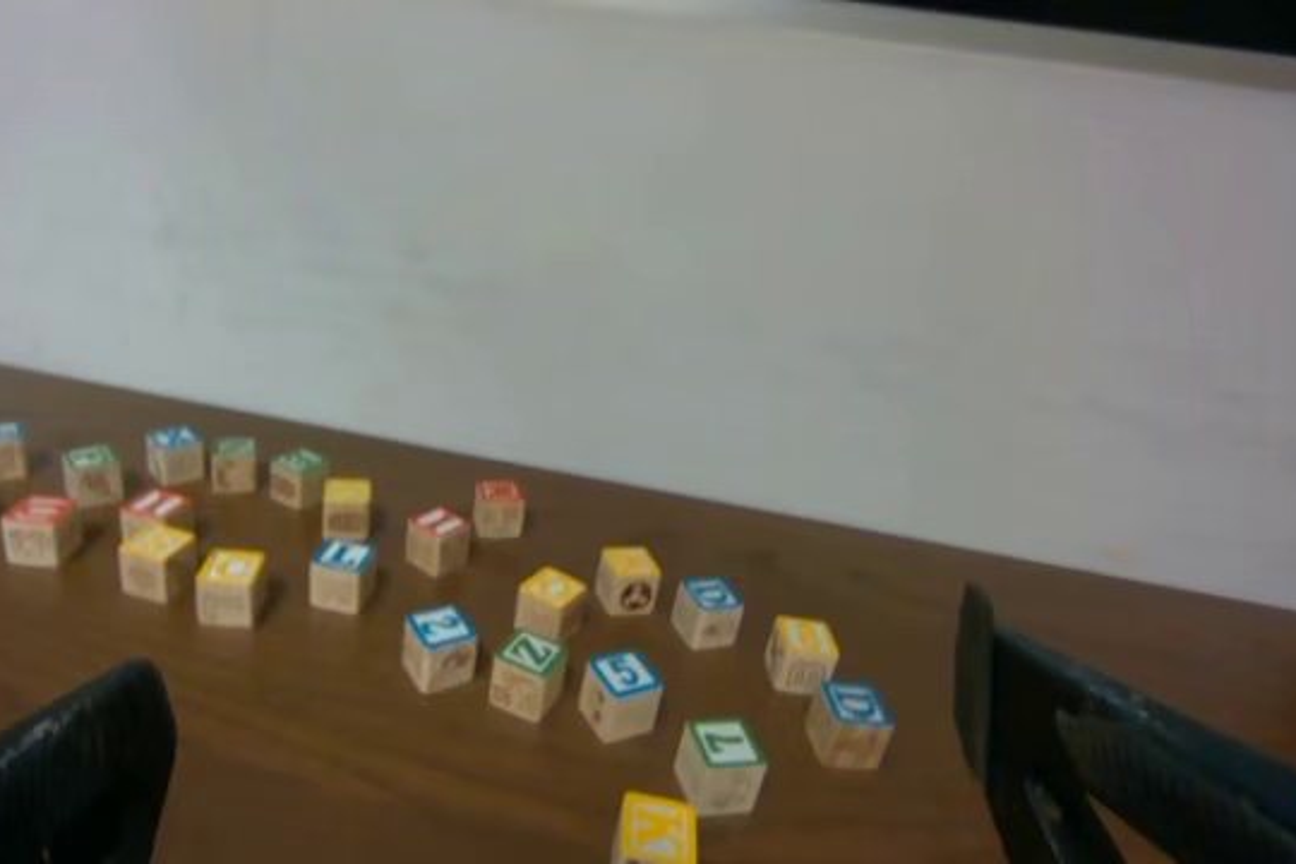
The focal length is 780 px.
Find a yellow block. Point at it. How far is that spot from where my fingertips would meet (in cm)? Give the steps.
Where the fingertips would meet: at (542, 714), depth ≈ 9.5 cm
Yellow block: at (656, 817), depth ≈ 31.8 cm
Ahead = object depth - fingertip depth = 31.8 - 9.5 = 22.3 cm
Right of the fingertips ≈ 4.6 cm
Down from the fingertips ≈ 12.4 cm
Distance = sqrt(ahead^2 + right^2 + down^2) = sqrt(22.3^2 + 4.6^2 + 12.4^2) = 25.9 cm
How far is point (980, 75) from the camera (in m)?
0.511
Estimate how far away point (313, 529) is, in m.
0.530
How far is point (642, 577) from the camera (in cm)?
48.2
